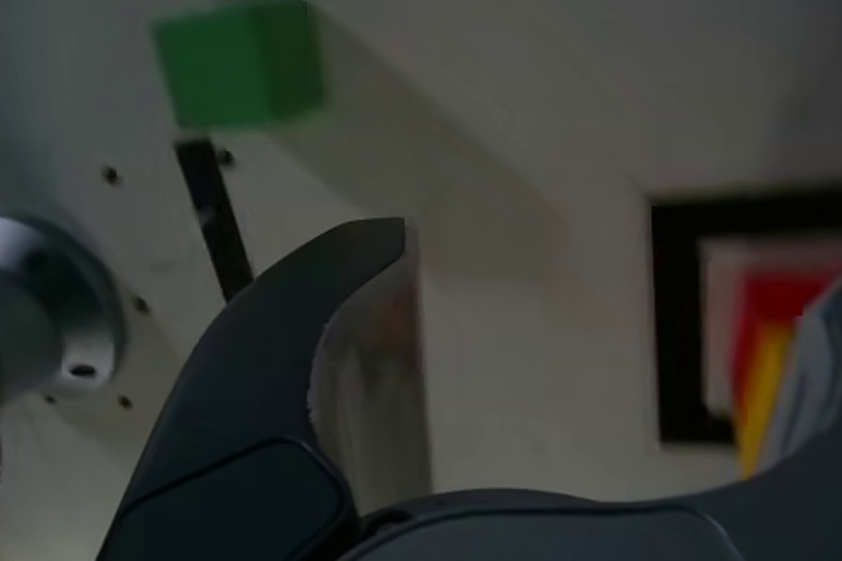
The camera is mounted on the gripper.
I'm curious how long the green cube is. Give it in centimeters.
Answer: 5.4 cm
The green cube width (centimeters)?
Answer: 3.7 cm
